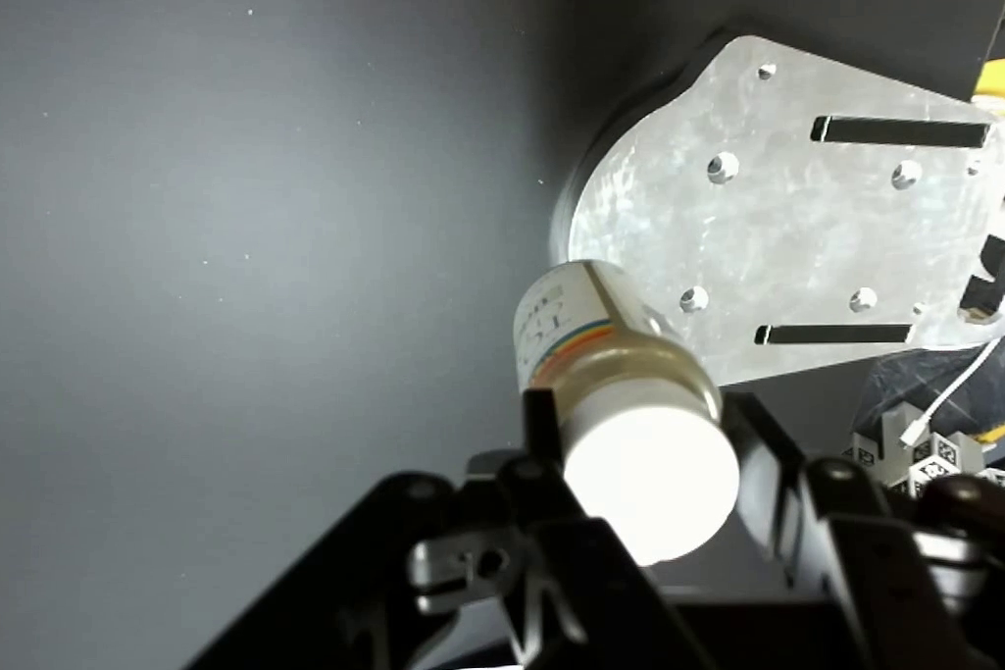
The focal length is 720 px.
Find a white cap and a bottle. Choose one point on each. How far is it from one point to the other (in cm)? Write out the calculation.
White cap: at (648, 449), depth ~ 14.9 cm
Bottle: at (600, 351), depth ~ 17.1 cm
Offset across the image ~ 2.2 cm
Depth offset = 17.1 - 14.9 = 2.2 cm
Straight-line distance = sqrt(offset across the image**2 + depth offset**2) = sqrt(2.2**2 + 2.2**2) = 3.1 cm
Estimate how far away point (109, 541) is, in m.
0.428
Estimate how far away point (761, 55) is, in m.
0.321
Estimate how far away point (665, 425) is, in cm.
14.8
